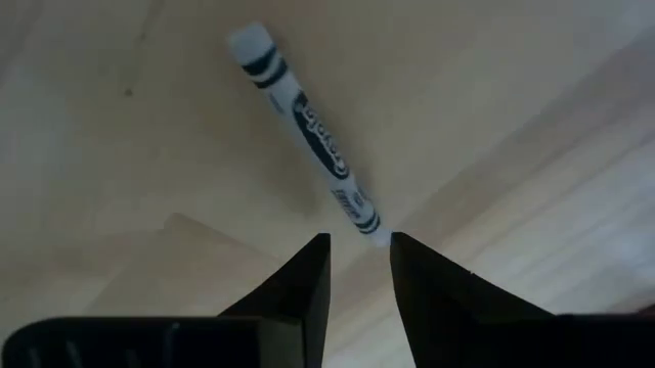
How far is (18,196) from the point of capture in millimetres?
83

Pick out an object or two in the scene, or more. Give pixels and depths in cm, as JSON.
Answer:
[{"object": "single silver-grey crayon", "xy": [308, 131], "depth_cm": 8.5}]

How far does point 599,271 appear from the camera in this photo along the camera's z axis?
0.19m

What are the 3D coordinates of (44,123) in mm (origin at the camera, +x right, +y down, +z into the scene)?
(-64, -14, 74)

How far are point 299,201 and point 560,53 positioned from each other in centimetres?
8.7

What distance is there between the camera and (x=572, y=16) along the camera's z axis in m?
0.09

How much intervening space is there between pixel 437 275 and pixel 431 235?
6.2 cm

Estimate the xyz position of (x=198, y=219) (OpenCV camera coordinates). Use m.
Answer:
(-0.040, 0.010, 0.101)

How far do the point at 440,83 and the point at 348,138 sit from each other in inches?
1.14

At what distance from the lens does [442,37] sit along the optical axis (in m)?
0.08

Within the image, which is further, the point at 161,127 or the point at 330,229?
the point at 330,229

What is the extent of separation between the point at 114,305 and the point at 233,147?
79 millimetres

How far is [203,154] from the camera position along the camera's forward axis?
3.45 inches

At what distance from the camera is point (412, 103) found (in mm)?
92

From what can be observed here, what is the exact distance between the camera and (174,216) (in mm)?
98

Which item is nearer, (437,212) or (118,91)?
(118,91)

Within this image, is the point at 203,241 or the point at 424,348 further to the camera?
the point at 203,241

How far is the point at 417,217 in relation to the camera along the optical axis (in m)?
0.12
